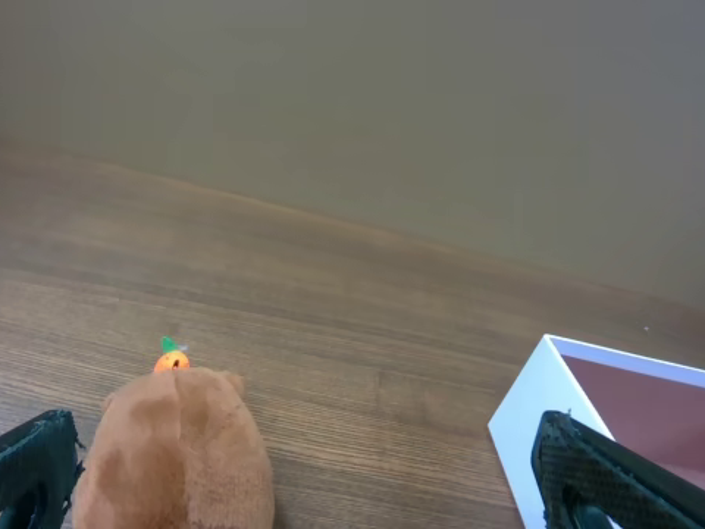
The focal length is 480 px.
The point at <564, 110> to the point at <326, 359>, how far, in mm?

It's about 408 mm.

The point at <196, 365> to the point at <193, 91>, how far, in mm?

It's about 348 mm.

The point at <59, 268> to the point at <72, 80>, how far, in mm?

It's about 274 mm.

How much farther from the viewer is the point at <564, 110> than the point at <196, 365>, in mm?

Just about 234 mm.

What's the depth of the point at <59, 268> in this frame, in mm?

It's 378 mm away.

Tell me: the point at <193, 91> or the point at <326, 359>, which is nearer the camera?

The point at <326, 359>, it seems.

Estimate depth: the point at <72, 80>. In mm, please.

It's about 524 mm away.

Estimate the camera's range to the point at <119, 40>. In mm, please.

That's 506 mm.

